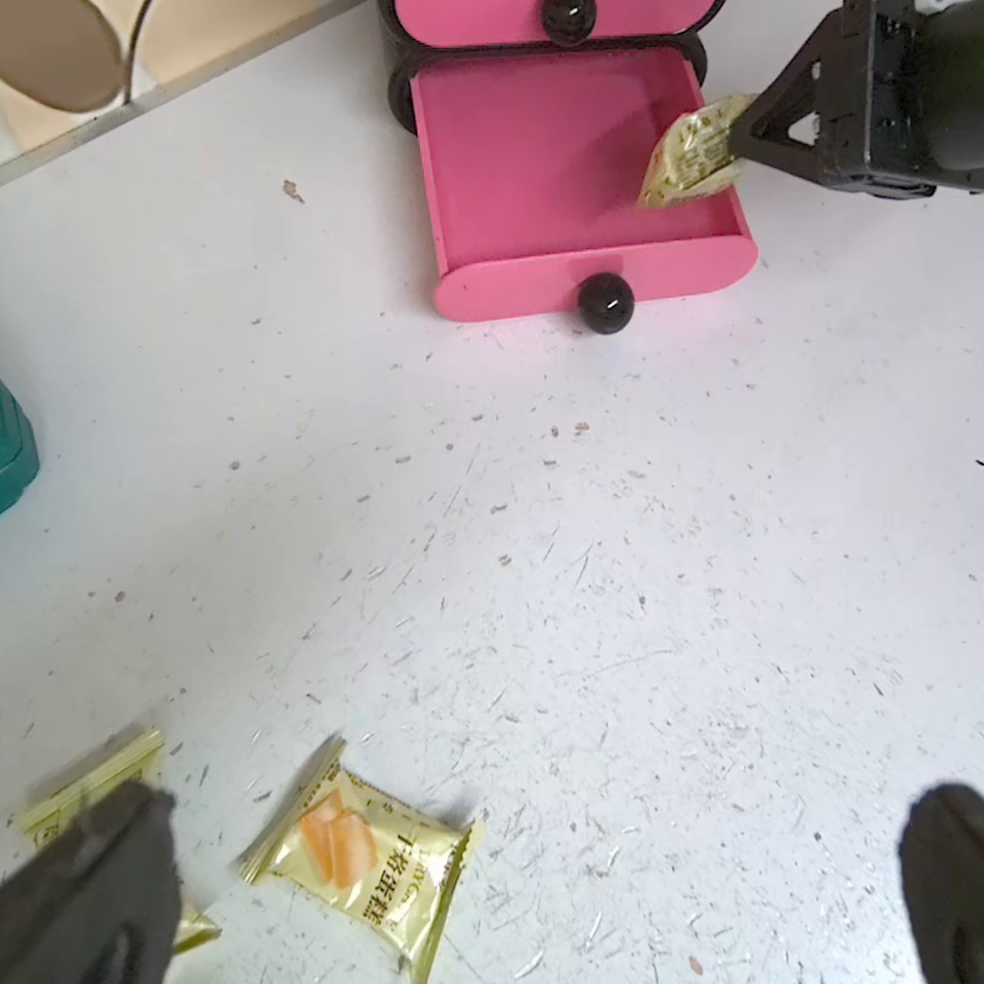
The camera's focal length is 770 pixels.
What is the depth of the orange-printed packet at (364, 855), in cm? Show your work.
True size ≈ 7.1 cm
Endpoints: (286, 803), (448, 912)
Apparent size = sqrt((448 - 286)^2 + (912 - 803)^2) = 195 px
Depth = focal length * true size / apparent size = 770 * 7.1 / 195 = 28.0 cm
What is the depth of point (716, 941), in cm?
29.6
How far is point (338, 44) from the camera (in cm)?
52.3
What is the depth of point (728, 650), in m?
0.35
